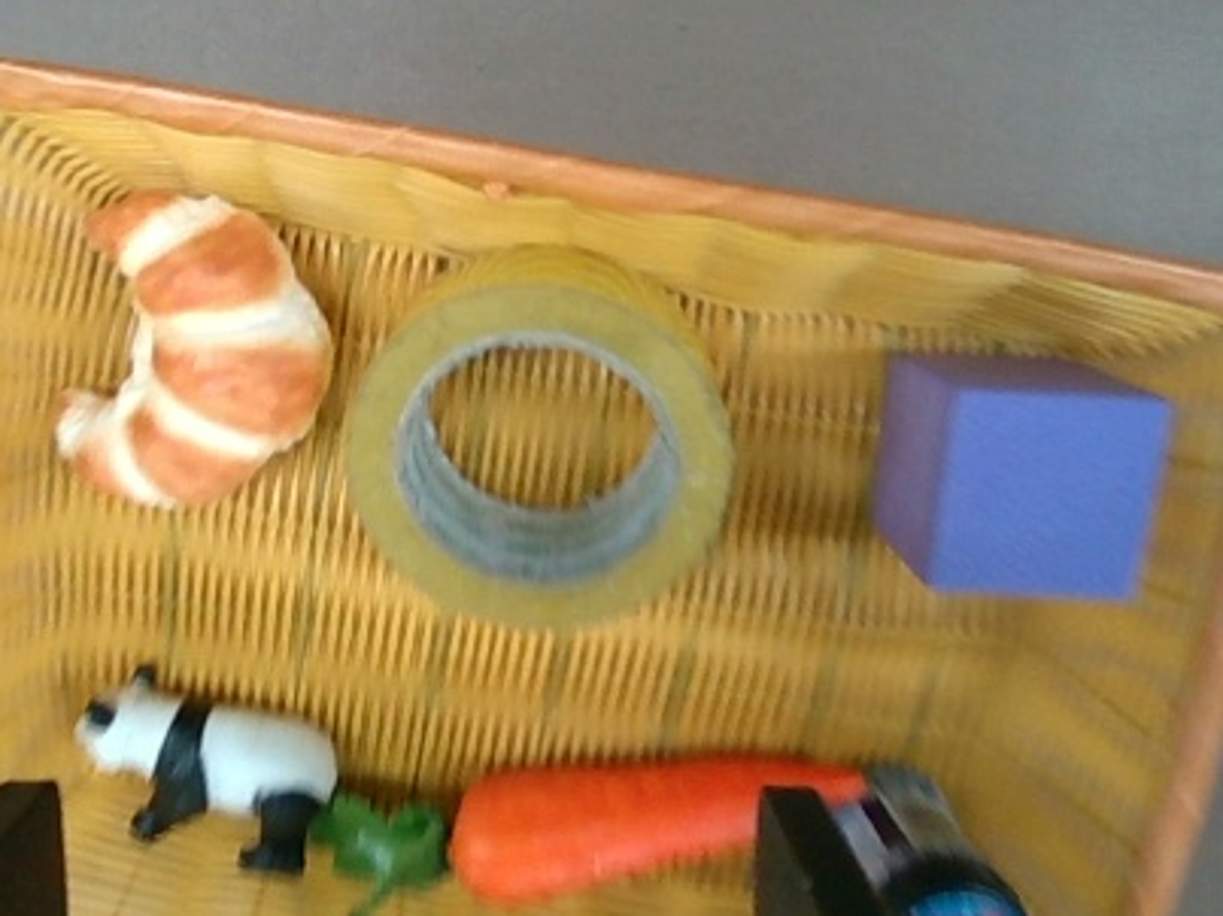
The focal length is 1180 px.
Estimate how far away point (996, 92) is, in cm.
37.6
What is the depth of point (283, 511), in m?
0.406
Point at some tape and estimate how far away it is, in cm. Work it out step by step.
Pixel: (490, 556)
Edges: (355, 508), (711, 375)
Apparent size = √((711 - 355)² + (508 - 375)²) = 380 px
Real size ≈ 11.1 cm
Depth = focal length · real size / apparent size = 1180 · 11.1 / 380 = 34.5 cm
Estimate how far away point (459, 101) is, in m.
0.381
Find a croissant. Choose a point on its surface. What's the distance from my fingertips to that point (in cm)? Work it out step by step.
Where the fingertips would meet: pixel (409, 854), depth ≈ 16.4 cm
Croissant: pixel (226, 380), depth ≈ 34.6 cm
Ahead = object depth - fingertip depth = 34.6 - 16.4 = 18.2 cm
Right of the fingertips ≈ -6.5 cm
Down from the fingertips ≈ -7.1 cm
Distance = √(ahead² + right² + down²) = √(18.2² + (-6.5)² + (-7.1)²) = 20.6 cm
